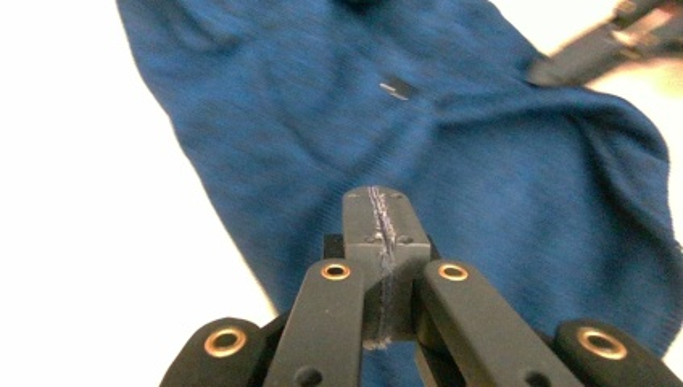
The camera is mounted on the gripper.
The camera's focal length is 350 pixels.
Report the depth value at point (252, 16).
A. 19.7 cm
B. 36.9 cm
A. 19.7 cm
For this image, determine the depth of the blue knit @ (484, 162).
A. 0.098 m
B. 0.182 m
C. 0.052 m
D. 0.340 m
B. 0.182 m
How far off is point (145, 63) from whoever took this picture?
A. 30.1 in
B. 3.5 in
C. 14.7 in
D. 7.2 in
D. 7.2 in
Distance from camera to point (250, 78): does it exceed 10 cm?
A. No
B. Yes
B. Yes
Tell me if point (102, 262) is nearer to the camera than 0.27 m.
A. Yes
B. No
A. Yes
